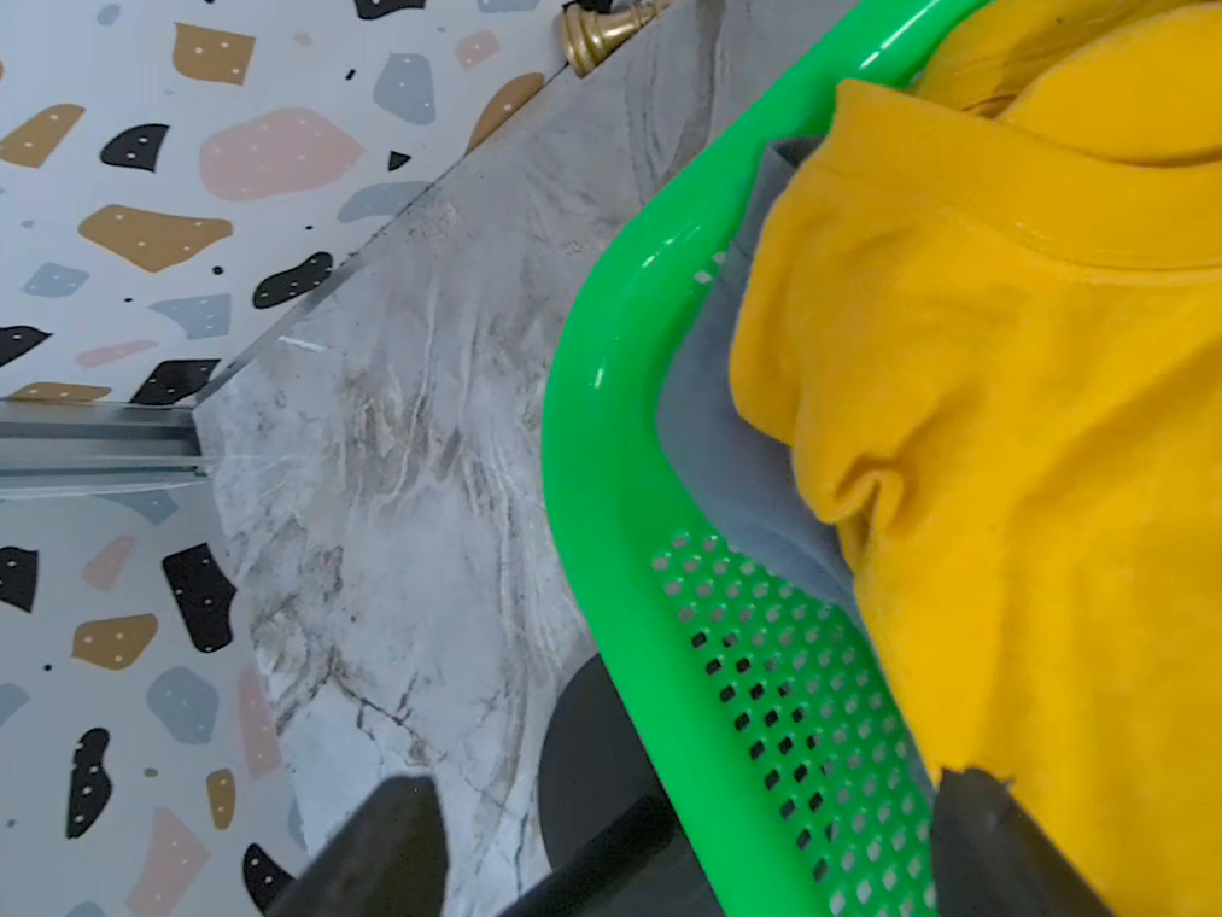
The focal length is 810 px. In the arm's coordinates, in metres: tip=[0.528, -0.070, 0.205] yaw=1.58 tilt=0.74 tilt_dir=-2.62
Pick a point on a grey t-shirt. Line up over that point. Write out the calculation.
Grey t-shirt: pixel (717, 453)
Going straight down, the gripper lands at: (863, 664)
Offset right in the image ≈ -0.037 m
Offset up in the image ≈ 0.042 m
Image right, in the arm's axes = (cos(yaw), sin(yaw)) = (cos(1.58), sin(1.58)) = (-0.009, 1.000)
Image up, in the arm's axes = (-sin(yaw), cos(yaw)) = (-1.000, -0.009)
Move = offset right × image right + offset up × image up = -0.037 × (-0.009, 1.000) + 0.042 × (-1.000, -0.009) = (-0.042, -0.037) m
Target = tip + move = (0.528, -0.070) + (-0.042, -0.037) = (0.486, -0.107) m
Length of the move = √((-0.042)² + (-0.037)²) = 0.056 m
Lined up to begin with (within 0.02 m)? 0.056 ≥ 0.02, so no
